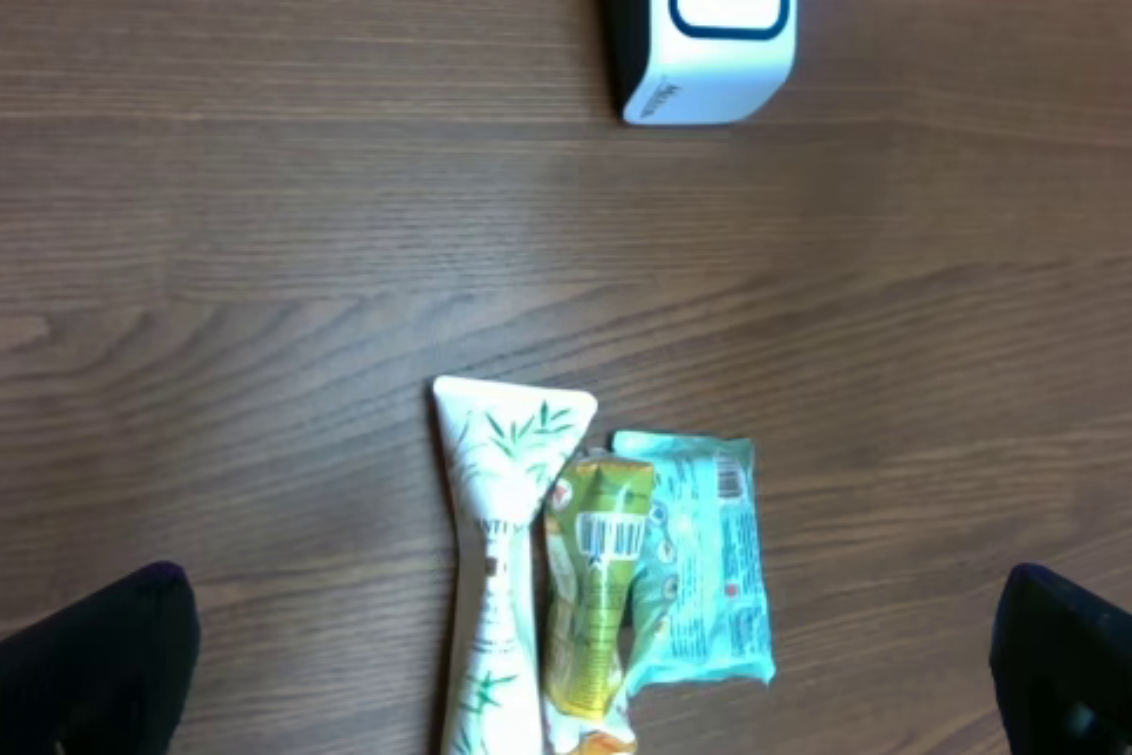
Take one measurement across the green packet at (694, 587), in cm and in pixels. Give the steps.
True size ≈ 12.1 cm
Edges: (687, 438), (700, 681)
Apparent size = √((700 − 687)² + (681 − 438)²) = 243 px
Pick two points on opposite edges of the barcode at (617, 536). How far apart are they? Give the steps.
True size ≈ 2.9 cm
Edges: (577, 536), (640, 536)
Apparent size = 640 − 577 = 63 px
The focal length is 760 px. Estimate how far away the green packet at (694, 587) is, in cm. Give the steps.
Distance from the camera = focal length × true size ÷ apparent size = 760 × 12.1 ÷ 243 = 37.8 cm
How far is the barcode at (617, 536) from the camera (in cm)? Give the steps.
Distance from the camera = focal length × true size ÷ apparent size = 760 × 2.9 ÷ 63 = 35.0 cm
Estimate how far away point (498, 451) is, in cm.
35.8
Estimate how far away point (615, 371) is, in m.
0.42
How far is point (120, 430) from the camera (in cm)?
33.1
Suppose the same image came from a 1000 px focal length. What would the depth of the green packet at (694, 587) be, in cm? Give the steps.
Distance from the camera = focal length × true size ÷ apparent size = 1000 × 12.1 ÷ 243 = 49.8 cm
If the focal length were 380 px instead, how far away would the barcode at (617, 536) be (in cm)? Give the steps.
Distance from the camera = focal length × true size ÷ apparent size = 380 × 2.9 ÷ 63 = 17.5 cm
